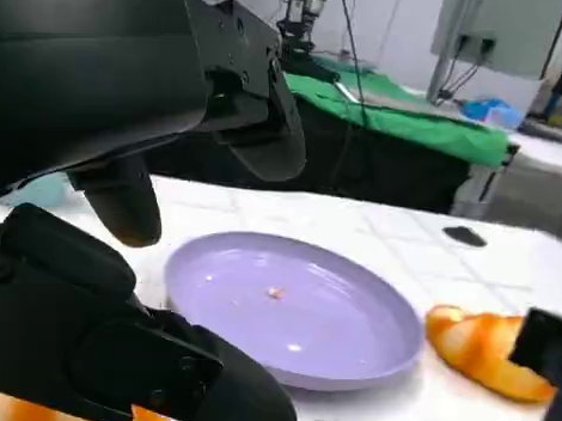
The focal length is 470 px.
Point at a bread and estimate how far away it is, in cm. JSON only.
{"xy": [476, 343], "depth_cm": 33.6}
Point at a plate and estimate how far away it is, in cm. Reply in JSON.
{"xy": [327, 325], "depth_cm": 37.0}
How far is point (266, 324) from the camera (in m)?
0.357
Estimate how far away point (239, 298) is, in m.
0.382
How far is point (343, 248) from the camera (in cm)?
52.8
